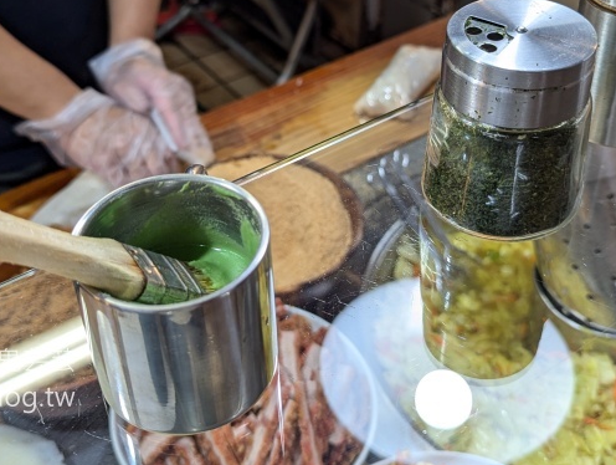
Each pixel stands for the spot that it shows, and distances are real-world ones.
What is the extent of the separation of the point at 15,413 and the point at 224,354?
0.27 metres

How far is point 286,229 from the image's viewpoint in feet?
3.01

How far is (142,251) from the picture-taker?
59 cm

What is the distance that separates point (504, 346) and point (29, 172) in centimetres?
118

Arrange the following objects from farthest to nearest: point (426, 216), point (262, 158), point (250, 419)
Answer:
point (262, 158) → point (426, 216) → point (250, 419)

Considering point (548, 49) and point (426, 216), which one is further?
point (426, 216)

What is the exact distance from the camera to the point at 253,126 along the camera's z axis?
1.55 metres

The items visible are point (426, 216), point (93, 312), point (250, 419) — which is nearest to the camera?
point (93, 312)

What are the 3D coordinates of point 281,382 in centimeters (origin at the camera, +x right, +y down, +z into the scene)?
(-2, 14, 77)

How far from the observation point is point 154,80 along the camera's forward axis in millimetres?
1565

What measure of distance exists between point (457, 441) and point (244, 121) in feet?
3.08

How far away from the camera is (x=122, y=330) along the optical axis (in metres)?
0.56

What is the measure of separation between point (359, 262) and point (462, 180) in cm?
21

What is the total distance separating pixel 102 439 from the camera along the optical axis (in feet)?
2.43

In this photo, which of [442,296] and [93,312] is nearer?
[93,312]

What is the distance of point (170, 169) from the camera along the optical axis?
1448 millimetres

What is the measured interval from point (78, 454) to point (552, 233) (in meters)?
0.47

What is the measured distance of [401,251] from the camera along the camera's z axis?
2.88ft

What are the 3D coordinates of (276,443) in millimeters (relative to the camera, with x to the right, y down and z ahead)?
(-28, 184, 744)

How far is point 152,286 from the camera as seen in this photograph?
22.4 inches

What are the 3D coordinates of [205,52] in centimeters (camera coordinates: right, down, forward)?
(-42, -74, 339)

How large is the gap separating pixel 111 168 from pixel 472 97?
937mm

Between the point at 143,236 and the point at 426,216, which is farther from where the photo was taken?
the point at 426,216
